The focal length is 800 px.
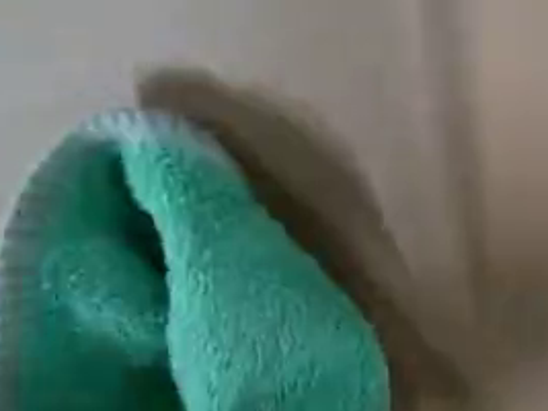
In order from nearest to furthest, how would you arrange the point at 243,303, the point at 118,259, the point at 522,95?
the point at 522,95 → the point at 243,303 → the point at 118,259

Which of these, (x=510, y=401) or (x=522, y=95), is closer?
(x=522, y=95)

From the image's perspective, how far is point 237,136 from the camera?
0.421ft

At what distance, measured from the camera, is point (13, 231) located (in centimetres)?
15.0

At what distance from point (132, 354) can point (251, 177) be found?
4.4 centimetres

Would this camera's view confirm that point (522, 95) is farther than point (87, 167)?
No

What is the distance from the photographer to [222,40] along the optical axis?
11.8 centimetres

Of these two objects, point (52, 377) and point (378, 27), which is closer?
point (378, 27)

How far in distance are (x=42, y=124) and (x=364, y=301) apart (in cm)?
6.4

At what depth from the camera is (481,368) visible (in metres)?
0.133

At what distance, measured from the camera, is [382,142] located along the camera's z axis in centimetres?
11.6

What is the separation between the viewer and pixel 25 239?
150 millimetres

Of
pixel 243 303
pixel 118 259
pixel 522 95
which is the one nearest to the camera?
pixel 522 95

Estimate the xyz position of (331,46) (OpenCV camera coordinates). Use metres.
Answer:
(0.008, -0.022, 0.110)

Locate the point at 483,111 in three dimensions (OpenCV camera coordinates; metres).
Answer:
(0.028, -0.013, 0.105)

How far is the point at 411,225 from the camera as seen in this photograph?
0.401 ft

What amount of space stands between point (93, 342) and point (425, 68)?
0.276ft

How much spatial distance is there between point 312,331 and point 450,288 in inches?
0.94

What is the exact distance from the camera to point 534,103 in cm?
10.1

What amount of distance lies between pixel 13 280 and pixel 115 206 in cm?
2.5

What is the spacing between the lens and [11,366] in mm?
157

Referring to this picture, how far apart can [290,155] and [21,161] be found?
0.188 ft

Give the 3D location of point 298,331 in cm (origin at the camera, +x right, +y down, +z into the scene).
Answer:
(0.4, 1.9, 12.1)
